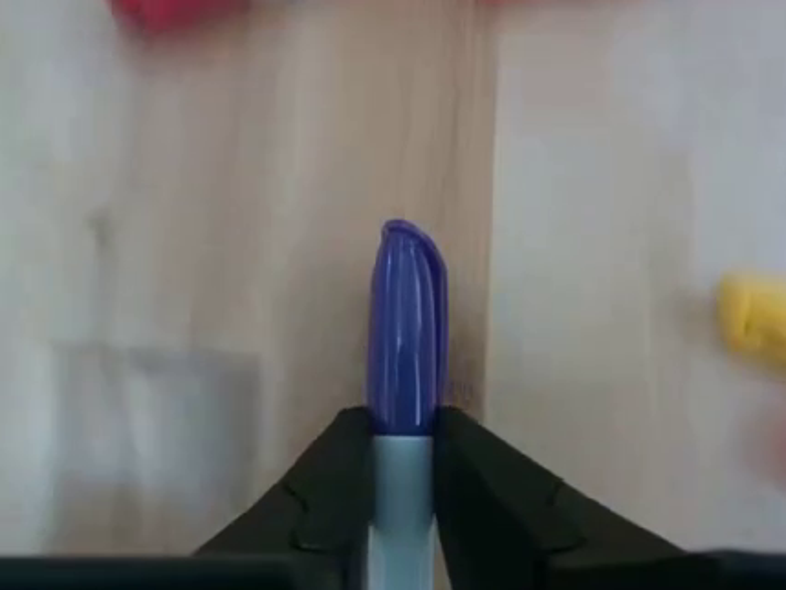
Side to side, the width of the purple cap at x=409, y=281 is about 13 millimetres.
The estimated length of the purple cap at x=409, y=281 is 34 millimetres.
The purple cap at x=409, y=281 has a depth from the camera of 98 millimetres.
